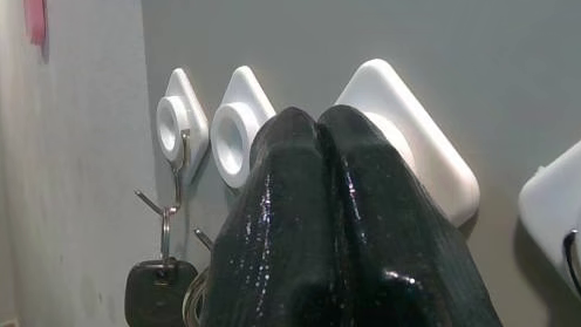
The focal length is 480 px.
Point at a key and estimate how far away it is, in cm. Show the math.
Pixel: (157, 283)
Edges: (126, 313), (184, 324)
Size in the image = sqrt((184 - 126)^2 + (324 - 313)^2) = 59 px
Physical size ≈ 2.6 cm
Depth = focal length * physical size / size in the image = 480 * 2.6 / 59 = 21.2 cm
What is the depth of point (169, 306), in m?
0.209
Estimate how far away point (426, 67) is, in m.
0.102
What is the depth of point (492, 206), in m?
0.092
